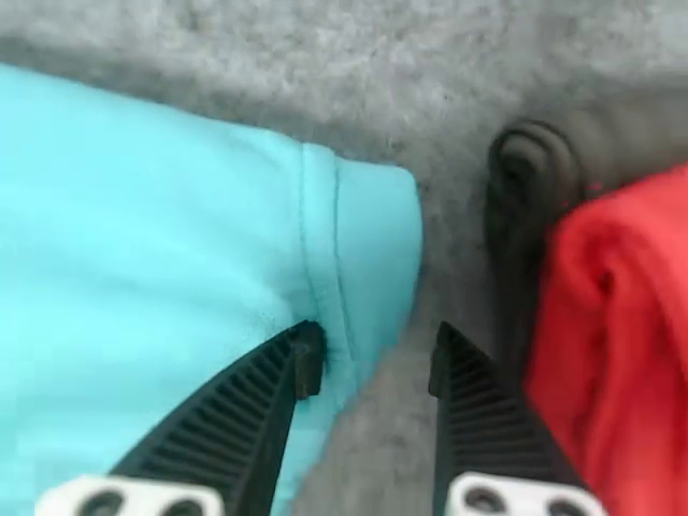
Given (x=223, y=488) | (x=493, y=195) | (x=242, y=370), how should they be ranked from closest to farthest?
(x=223, y=488) < (x=242, y=370) < (x=493, y=195)

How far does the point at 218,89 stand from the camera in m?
0.130

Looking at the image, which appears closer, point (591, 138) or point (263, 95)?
point (591, 138)

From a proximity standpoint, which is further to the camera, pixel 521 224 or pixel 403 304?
pixel 403 304

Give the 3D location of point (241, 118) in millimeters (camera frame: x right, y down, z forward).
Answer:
(-31, -38, 132)

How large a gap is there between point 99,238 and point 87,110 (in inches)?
1.14

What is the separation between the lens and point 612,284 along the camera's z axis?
3.53 inches

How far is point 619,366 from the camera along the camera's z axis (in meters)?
0.096

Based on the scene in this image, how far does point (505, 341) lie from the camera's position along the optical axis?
13.9cm

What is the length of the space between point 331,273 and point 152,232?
0.044 m

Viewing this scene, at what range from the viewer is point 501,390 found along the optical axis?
10.2cm

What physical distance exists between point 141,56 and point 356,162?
0.062 meters

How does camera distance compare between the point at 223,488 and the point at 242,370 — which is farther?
the point at 242,370

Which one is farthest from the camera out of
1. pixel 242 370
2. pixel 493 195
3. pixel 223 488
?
pixel 493 195

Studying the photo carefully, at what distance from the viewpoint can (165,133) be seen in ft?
0.372

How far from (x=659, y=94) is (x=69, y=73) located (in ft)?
0.502

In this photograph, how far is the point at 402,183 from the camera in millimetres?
128

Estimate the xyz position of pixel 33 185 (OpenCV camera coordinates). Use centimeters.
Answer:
(-7.1, -1.6, 10.8)

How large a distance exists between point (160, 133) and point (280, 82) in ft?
0.117

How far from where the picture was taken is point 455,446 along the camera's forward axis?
0.088m

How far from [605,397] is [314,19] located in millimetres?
115

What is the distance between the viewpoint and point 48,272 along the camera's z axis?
113mm

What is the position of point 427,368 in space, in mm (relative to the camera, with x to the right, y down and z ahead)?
(23, 34, 151)
